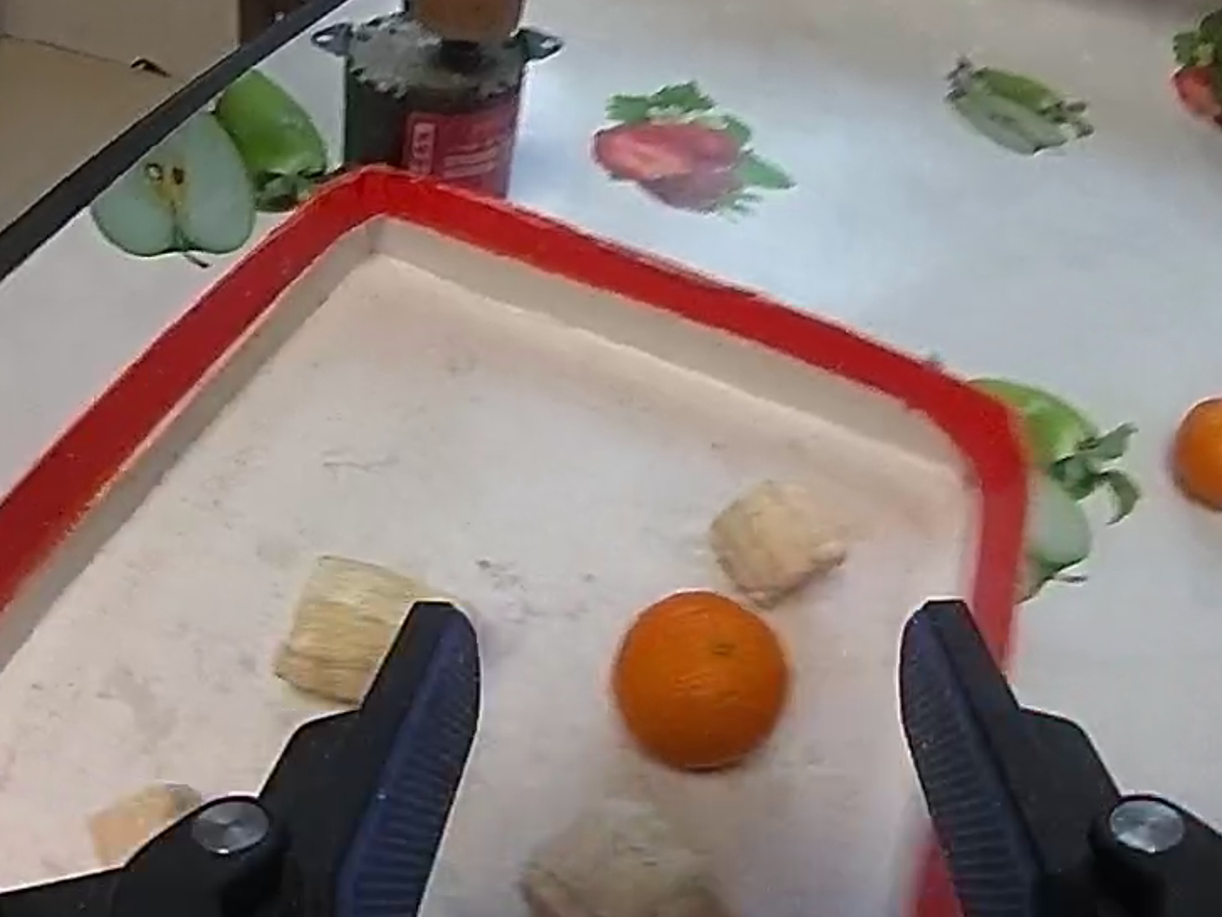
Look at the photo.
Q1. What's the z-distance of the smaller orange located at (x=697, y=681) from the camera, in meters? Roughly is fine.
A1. approximately 0.19 meters

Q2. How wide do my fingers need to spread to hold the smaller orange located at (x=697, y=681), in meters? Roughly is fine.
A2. approximately 0.03 meters

